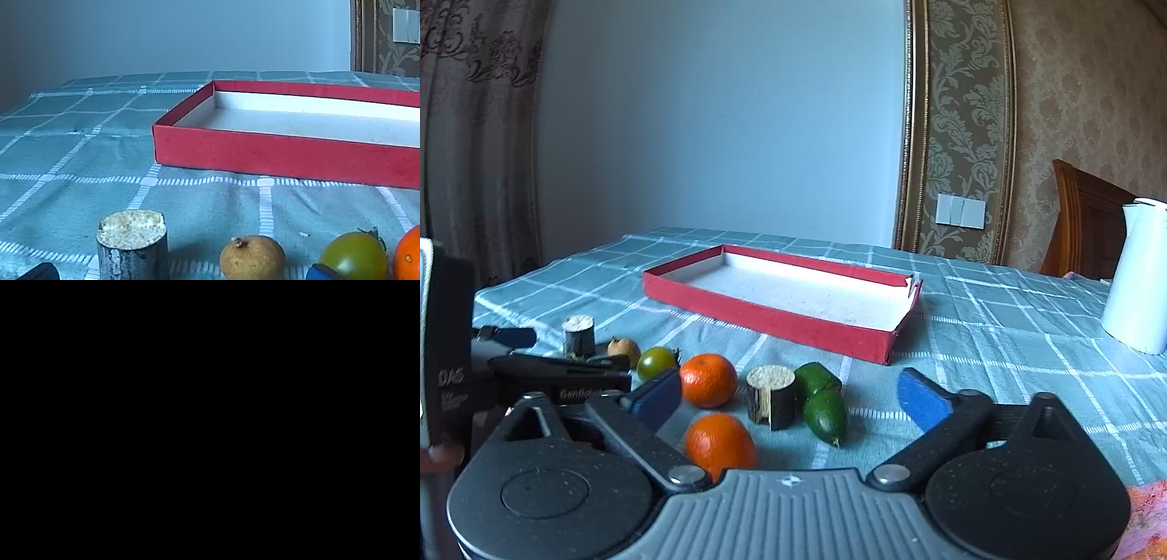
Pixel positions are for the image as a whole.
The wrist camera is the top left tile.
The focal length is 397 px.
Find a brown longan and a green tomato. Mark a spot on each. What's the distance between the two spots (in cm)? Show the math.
Brown longan: pixel (251, 262), depth ≈ 17.1 cm
Green tomato: pixel (354, 260), depth ≈ 15.4 cm
Offset in the image plane ≈ 4.2 cm
Depth offset = 17.1 − 15.4 = 1.7 cm
Straight-line distance = √(offset in the image plane² + depth offset²) = √(4.2² + 1.7²) = 4.5 cm
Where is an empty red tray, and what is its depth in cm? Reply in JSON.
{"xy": [343, 164], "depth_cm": 27.0}
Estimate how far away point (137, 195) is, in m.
0.283
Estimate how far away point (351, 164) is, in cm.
26.7
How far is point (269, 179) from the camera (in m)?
0.291
